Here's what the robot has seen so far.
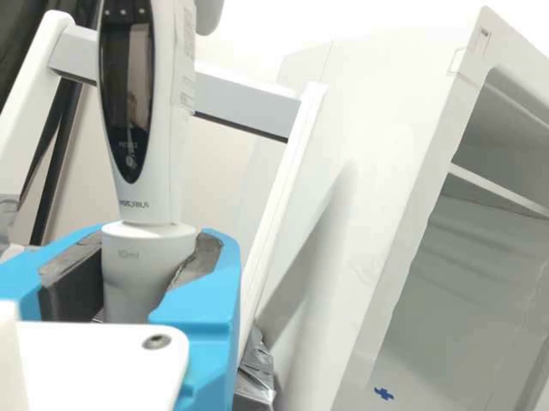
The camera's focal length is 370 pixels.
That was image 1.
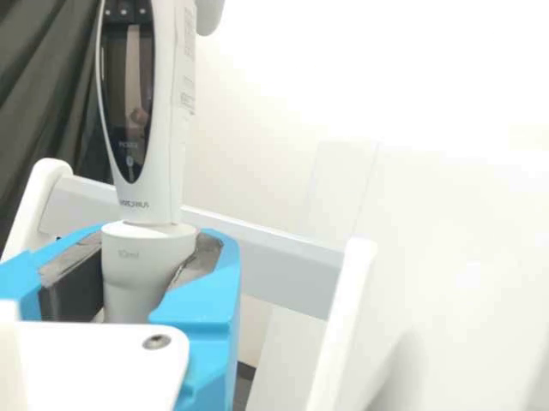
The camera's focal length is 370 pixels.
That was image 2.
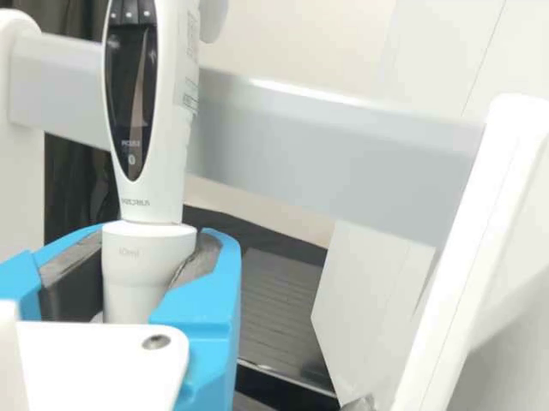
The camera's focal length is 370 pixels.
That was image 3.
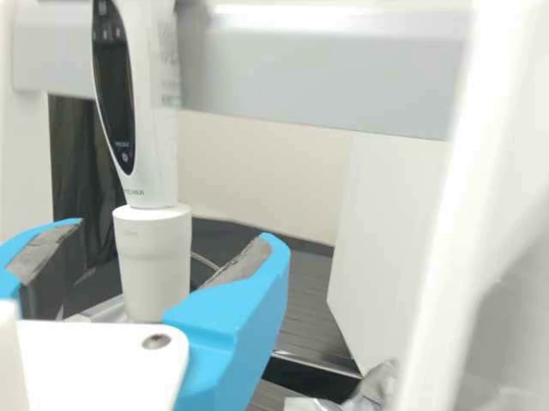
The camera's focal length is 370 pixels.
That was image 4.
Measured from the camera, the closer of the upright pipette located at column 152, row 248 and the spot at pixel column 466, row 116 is the spot at pixel column 466, row 116.
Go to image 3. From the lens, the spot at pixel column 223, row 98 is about seventeen centimetres away.
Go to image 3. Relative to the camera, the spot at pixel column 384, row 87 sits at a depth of thirty-seven centimetres.
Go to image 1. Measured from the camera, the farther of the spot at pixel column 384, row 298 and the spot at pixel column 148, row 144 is the spot at pixel column 384, row 298.
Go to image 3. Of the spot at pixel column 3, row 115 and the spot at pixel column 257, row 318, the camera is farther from the spot at pixel column 257, row 318.
